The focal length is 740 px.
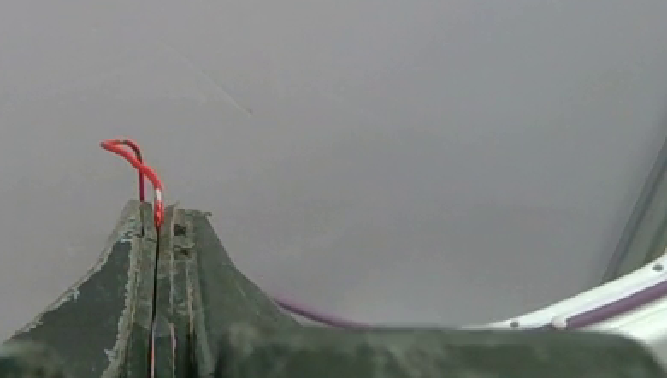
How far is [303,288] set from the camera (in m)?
0.848

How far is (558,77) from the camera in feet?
2.484

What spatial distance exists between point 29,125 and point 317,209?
30.8 centimetres

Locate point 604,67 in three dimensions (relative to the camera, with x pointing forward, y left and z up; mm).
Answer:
(760, -252, 118)

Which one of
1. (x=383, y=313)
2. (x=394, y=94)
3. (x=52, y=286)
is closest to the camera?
(x=394, y=94)

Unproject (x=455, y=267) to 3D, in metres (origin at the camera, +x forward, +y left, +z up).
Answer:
(0.870, -0.129, -0.085)

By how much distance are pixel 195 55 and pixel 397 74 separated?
19.3 centimetres

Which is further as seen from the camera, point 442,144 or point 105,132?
point 442,144

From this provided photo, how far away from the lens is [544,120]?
2.563ft

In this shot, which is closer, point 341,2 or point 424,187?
point 341,2

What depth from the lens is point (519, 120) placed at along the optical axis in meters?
0.776

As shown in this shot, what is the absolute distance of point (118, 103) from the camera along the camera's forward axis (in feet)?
2.239

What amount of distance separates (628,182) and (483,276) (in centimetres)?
17.8

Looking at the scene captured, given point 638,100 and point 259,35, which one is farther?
point 638,100

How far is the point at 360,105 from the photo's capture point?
0.732 meters

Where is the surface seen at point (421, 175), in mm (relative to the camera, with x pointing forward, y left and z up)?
(791, -86, 15)

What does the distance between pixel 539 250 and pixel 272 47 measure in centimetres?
39.0

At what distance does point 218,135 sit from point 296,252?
0.560ft

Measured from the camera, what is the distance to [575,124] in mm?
791

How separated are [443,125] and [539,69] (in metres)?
0.102

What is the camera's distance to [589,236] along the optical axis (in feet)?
2.879

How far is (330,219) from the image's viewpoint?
0.803 meters

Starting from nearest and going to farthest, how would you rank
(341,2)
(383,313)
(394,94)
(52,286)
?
(341,2) < (394,94) < (52,286) < (383,313)
